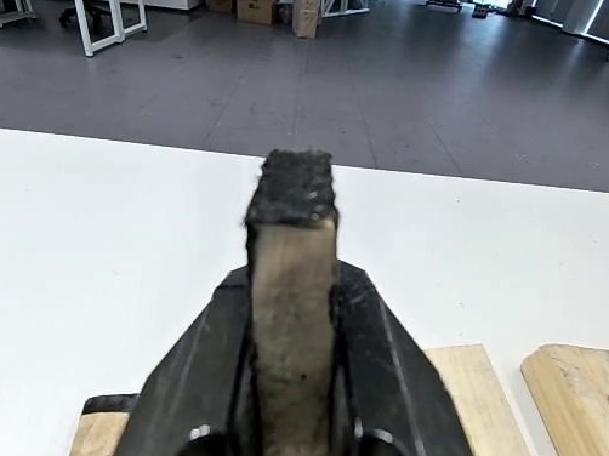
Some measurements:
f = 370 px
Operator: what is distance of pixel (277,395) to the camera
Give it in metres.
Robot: 0.063 m
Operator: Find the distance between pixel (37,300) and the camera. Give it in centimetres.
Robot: 22.1 cm
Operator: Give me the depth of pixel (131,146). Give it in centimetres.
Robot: 38.4 cm
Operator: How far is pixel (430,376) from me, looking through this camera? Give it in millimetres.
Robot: 58 mm
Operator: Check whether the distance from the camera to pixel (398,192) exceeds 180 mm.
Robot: Yes
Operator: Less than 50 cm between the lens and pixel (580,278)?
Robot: Yes
